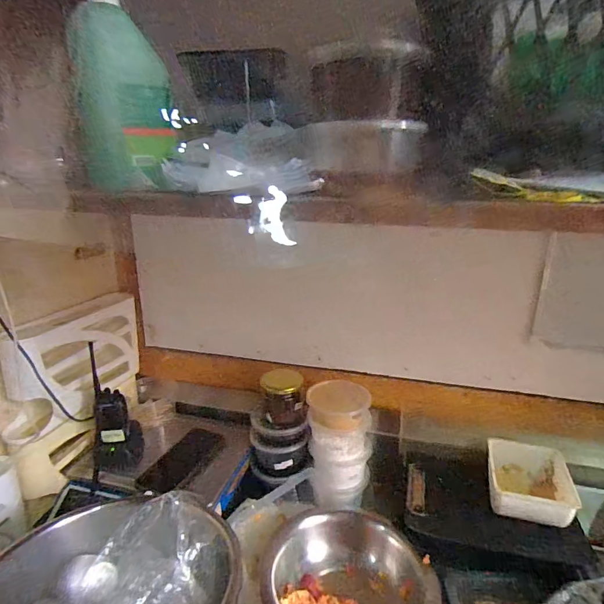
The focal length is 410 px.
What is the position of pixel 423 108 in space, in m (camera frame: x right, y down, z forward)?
(0.110, -0.175, 0.374)

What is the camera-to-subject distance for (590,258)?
65.7 centimetres

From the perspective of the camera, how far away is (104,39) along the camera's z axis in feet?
1.339

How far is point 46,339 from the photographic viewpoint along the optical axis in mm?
696

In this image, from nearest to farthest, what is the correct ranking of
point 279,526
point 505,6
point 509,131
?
point 505,6 < point 509,131 < point 279,526

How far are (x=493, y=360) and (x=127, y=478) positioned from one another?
71.1 cm

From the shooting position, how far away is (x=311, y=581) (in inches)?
24.63

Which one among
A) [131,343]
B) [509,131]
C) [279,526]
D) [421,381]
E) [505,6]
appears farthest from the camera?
[131,343]

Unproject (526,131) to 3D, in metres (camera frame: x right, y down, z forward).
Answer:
(0.198, -0.151, 0.364)

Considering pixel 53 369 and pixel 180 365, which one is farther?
pixel 180 365

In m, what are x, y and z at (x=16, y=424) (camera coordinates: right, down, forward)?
(-0.490, 0.210, 0.706)

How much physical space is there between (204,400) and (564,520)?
0.696 meters

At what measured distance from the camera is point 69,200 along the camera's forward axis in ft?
2.743

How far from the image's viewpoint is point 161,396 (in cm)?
92.3

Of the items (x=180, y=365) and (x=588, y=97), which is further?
(x=180, y=365)

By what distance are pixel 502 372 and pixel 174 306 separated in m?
0.692

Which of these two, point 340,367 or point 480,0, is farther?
point 340,367

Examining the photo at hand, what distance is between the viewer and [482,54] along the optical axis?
0.348m

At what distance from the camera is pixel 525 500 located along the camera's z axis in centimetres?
60.7

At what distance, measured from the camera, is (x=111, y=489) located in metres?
0.726

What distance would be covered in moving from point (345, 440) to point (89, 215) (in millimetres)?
704

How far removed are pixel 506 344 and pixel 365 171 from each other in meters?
0.509

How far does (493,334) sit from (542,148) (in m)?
0.463
